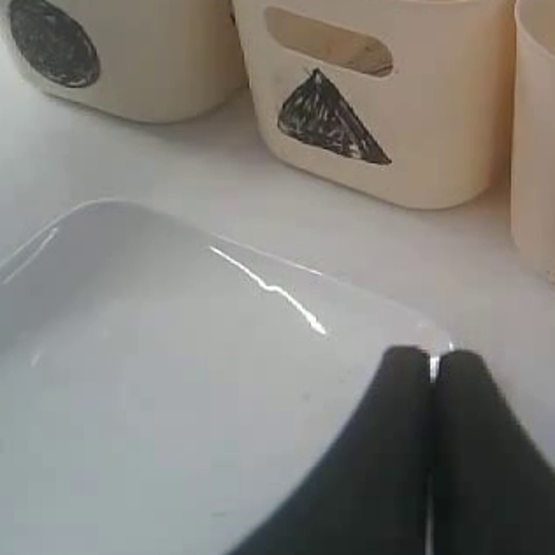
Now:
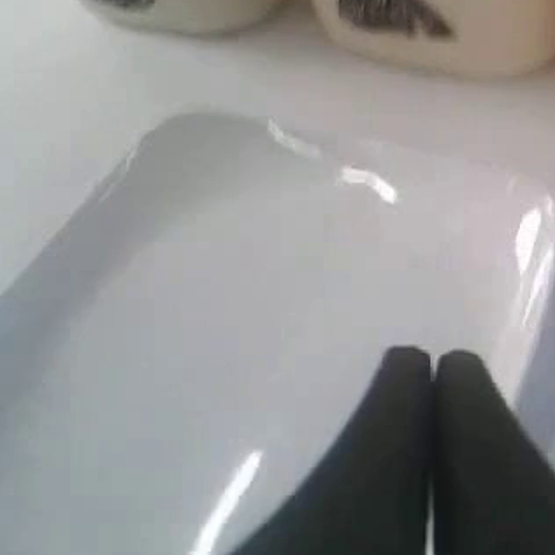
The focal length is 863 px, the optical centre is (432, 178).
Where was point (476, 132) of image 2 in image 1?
[394, 258]
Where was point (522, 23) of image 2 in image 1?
[452, 160]
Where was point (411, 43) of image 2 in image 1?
[345, 162]
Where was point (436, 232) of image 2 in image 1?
[339, 353]
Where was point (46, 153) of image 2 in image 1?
out of view
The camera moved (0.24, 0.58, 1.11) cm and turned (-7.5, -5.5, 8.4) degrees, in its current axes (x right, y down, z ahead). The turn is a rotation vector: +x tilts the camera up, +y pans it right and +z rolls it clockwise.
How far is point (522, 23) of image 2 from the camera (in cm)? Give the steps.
Same point in image 1: (452, 160)
Lens distortion: small
Without the rotation = (452, 160) rotated by (7.5, 5.5, -8.4) degrees = (525, 37)
Parallax in y = 37 - 23 = 14 px
Pixels from centre = 37 - 178 = -141 px
Depth = (focal length × move down - pixels from centre × move ahead) / parallax = (863 × 0.58 - (-141) × 1.11) / 14 = (500.54 - (-156.51)) / 14 = 657.05 / 14 = 46.9 cm
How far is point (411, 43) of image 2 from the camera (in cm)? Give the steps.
Same point in image 1: (345, 162)
Lens distortion: small
Without the rotation = (345, 162) rotated by (7.5, 5.5, -8.4) degrees = (418, 56)
Parallax in y = 56 - 43 = 13 px
Pixels from centre = 56 - 178 = -122 px
Depth = (focal length × move down - pixels from centre × move ahead) / parallax = (863 × 0.58 - (-122) × 1.11) / 13 = (500.54 - (-135.42)) / 13 = 635.96 / 13 = 48.9 cm
